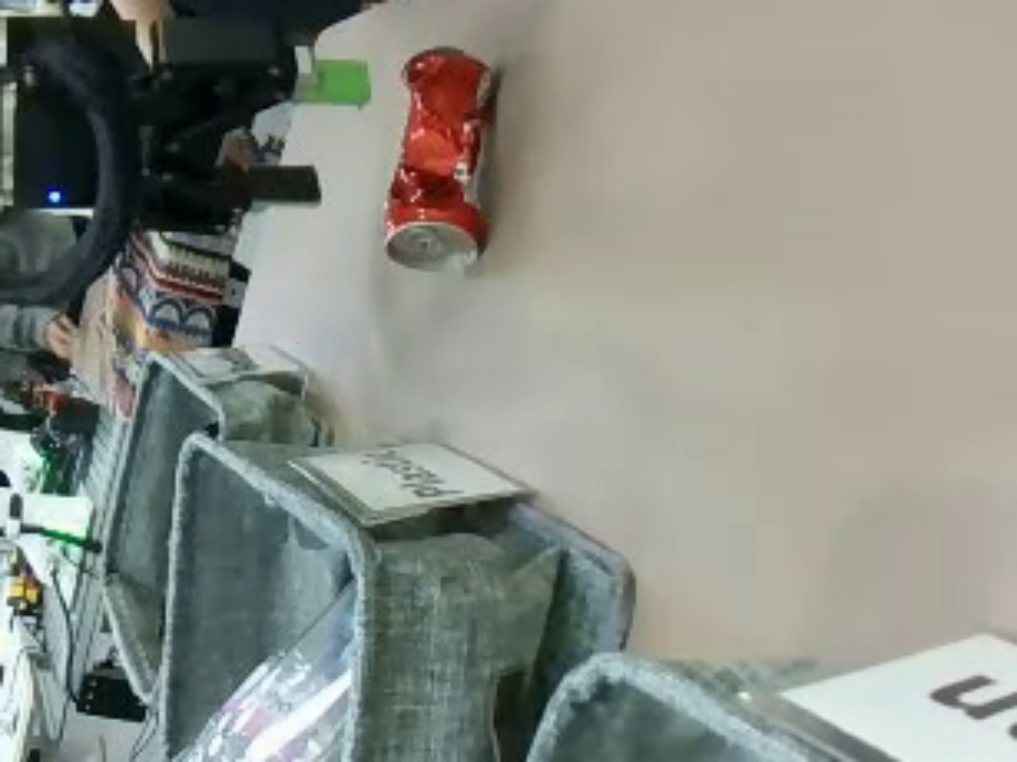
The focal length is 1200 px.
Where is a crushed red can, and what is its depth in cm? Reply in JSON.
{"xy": [435, 213], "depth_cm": 62.1}
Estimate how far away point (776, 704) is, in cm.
26.6
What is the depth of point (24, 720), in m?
2.46
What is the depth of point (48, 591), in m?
2.68
